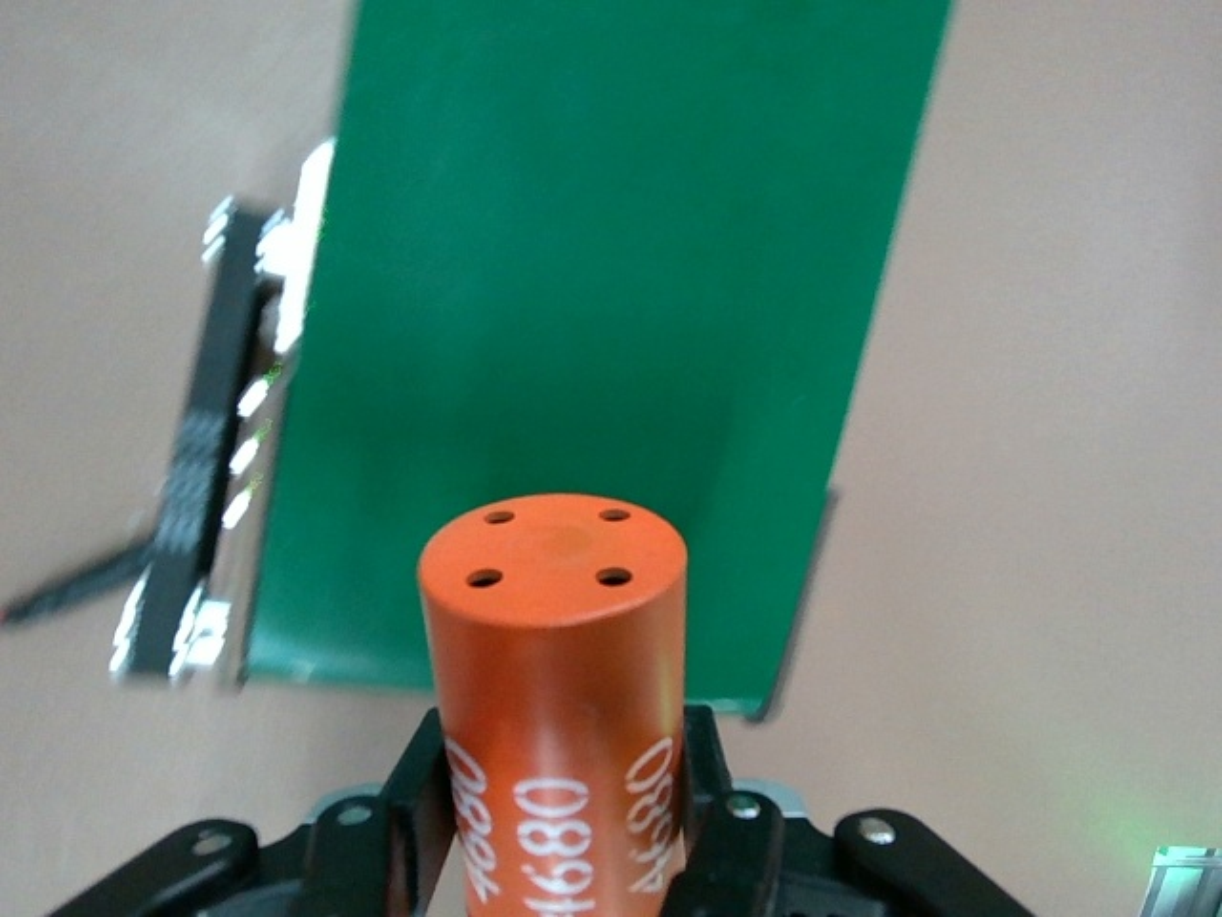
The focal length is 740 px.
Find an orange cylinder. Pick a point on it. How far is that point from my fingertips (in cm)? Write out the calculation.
Where the fingertips would meet: at (570, 746), depth ≈ 16.4 cm
Orange cylinder: at (554, 593), depth ≈ 11.2 cm
Ahead = object depth - fingertip depth = 11.2 - 16.4 = -5.2 cm
Right of the fingertips ≈ 0.1 cm
Down from the fingertips ≈ -4.3 cm
Distance = √(ahead² + right² + down²) = √((-5.2)² + 0.1² + (-4.3)²) = 6.7 cm
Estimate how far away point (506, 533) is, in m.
0.130
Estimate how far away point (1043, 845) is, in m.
0.376
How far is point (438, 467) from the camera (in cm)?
18.7
